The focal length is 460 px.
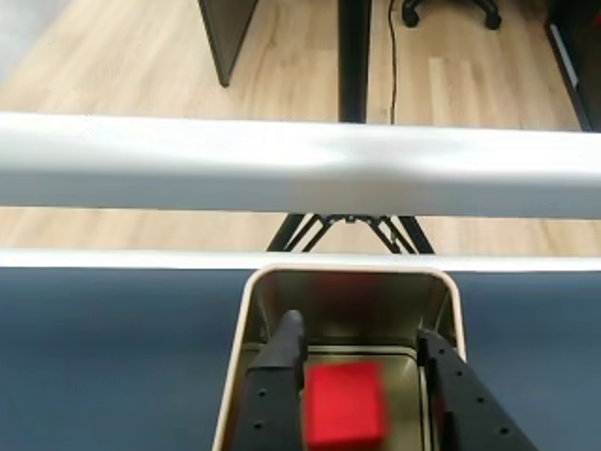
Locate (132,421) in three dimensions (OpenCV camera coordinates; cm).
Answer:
(-6.8, 8.2, 20.7)

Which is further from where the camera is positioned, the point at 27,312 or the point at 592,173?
the point at 27,312

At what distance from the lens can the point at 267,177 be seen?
0.584 feet

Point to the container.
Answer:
(265, 324)

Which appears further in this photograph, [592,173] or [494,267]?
[494,267]

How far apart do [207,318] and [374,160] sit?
11.7 cm

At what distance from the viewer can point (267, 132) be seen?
18.1 cm

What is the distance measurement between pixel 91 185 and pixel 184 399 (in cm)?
9.6

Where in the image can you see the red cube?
(344, 406)

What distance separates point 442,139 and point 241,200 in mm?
82

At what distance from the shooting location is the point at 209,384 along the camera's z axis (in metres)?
0.213

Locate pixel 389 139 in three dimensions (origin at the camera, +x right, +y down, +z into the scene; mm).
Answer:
(35, -33, 174)

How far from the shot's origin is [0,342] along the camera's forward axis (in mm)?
236

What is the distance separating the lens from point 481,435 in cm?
9.1

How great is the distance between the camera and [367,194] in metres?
0.179

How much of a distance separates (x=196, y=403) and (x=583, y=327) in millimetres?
186

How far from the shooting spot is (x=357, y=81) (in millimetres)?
565

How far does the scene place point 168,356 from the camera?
8.79 inches
